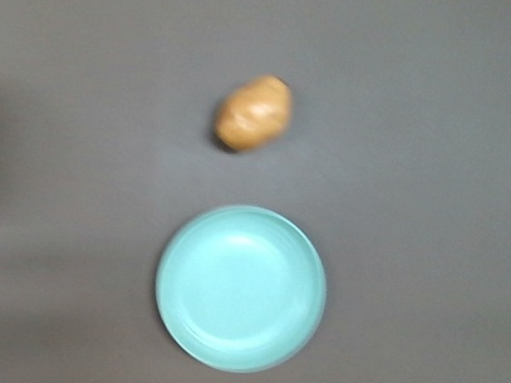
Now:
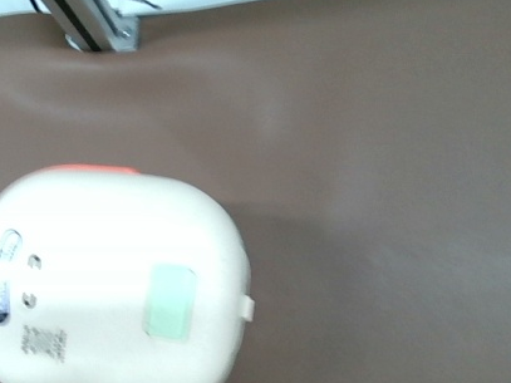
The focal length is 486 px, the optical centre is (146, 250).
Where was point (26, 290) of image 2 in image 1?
out of view
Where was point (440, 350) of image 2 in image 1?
[64, 170]
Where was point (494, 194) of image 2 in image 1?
[99, 50]
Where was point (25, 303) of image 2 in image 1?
out of view
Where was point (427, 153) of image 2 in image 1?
[53, 17]
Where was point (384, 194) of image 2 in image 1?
[23, 50]
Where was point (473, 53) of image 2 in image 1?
out of view
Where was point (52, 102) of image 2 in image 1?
out of view
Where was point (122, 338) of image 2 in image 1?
out of view
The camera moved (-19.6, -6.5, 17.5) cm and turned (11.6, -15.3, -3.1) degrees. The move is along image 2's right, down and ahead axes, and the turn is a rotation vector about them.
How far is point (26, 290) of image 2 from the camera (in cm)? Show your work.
Same point in image 1: out of view, so can't triangulate
Depth ≈ 32.4 cm
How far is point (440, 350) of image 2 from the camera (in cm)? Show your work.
Same point in image 1: (64, 170)
Lens distortion: small
Without the rotation = (64, 170) rotated by (-11.6, 15.3, 3.1) degrees = (197, 269)
Parallax in x = 197 − 440 = -243 px
Pixels from centre = 197 − 146 = 51 px
Depth = (focal length × move right − pixels from centre × move ahead) / parallax = (486 × (-19.6) − 51 × 17.5) / (-243) = (-9525.6 − 892.5) / (-243) = -10418.1 / (-243) = 42.9 cm
